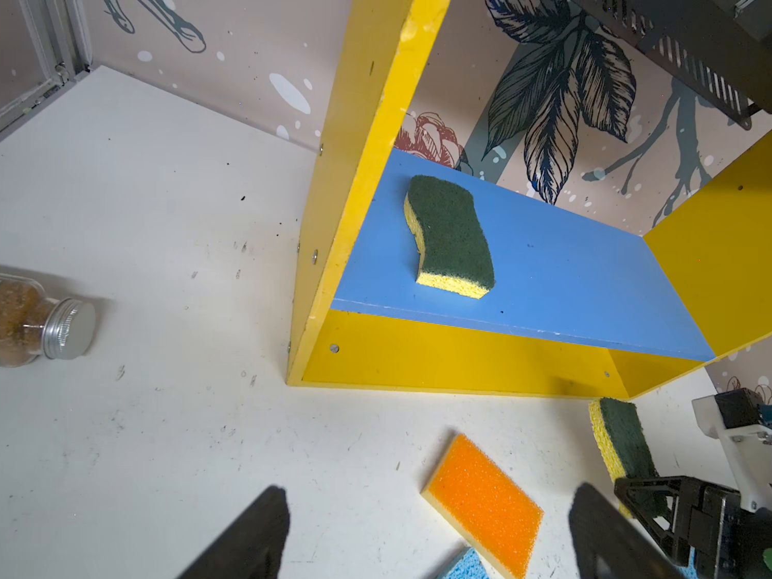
| the blue board at [581, 284] vs the dark green wavy-edged sponge at [441, 215] nearest fingers | The dark green wavy-edged sponge. |
